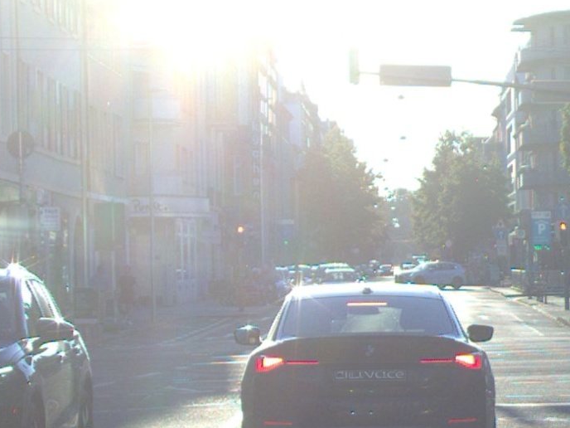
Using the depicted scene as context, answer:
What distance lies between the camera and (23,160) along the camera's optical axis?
6977 centimetres

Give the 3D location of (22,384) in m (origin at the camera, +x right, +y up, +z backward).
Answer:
(-1.74, -1.13, -19.02)

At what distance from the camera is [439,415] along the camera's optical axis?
19813 millimetres

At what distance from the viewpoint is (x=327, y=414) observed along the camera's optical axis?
19835 millimetres

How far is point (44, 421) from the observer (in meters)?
19.2

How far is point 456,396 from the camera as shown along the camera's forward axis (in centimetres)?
1985

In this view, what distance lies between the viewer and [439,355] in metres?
20.0

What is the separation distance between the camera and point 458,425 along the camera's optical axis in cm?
1978

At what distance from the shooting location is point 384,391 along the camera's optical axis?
19867 millimetres

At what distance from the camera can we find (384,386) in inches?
783
